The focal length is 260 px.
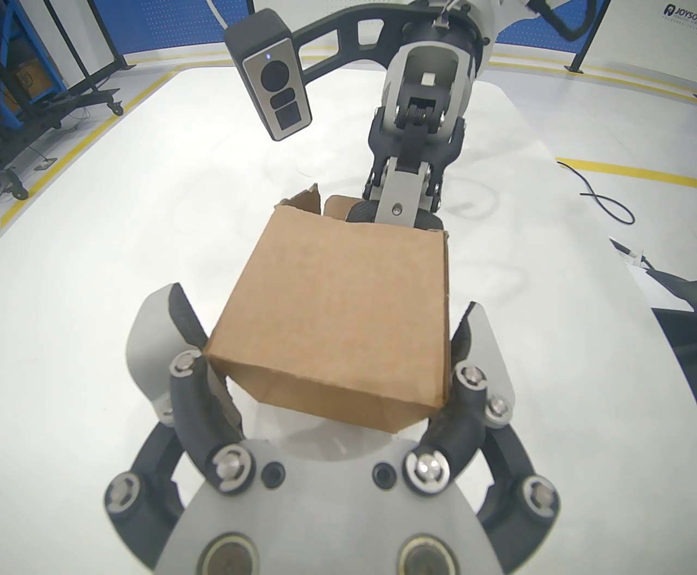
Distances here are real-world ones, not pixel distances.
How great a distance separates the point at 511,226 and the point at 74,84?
3.556m

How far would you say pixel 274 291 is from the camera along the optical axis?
10.1 cm

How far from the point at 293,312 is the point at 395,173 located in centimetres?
9.0

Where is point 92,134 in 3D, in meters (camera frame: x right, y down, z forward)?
(-1.676, -1.106, 1.677)

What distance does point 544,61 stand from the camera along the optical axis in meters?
2.275

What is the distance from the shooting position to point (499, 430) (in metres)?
0.076

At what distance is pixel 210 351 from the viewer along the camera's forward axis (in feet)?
0.287

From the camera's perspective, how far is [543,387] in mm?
158

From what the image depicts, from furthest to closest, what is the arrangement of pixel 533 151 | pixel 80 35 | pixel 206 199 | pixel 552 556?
pixel 80 35
pixel 533 151
pixel 206 199
pixel 552 556

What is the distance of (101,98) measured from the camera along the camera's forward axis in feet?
5.751

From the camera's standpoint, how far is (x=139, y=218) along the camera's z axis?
243mm

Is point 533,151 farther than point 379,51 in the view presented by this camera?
Yes

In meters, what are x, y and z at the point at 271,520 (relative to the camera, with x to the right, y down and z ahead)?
(-0.013, 0.047, 0.052)

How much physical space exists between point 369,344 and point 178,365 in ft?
0.198

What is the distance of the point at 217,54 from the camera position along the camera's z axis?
2.434m

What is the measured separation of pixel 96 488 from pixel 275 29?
26.5 centimetres

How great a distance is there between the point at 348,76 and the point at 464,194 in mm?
348

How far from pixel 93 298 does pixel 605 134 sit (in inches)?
100.28

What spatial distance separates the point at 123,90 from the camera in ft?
7.066

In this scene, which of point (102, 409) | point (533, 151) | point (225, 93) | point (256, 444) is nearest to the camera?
point (256, 444)

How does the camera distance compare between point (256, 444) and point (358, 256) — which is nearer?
point (256, 444)

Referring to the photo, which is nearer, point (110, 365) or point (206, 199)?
point (110, 365)

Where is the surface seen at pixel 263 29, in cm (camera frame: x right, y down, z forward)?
(-3.8, -14.3, 13.2)
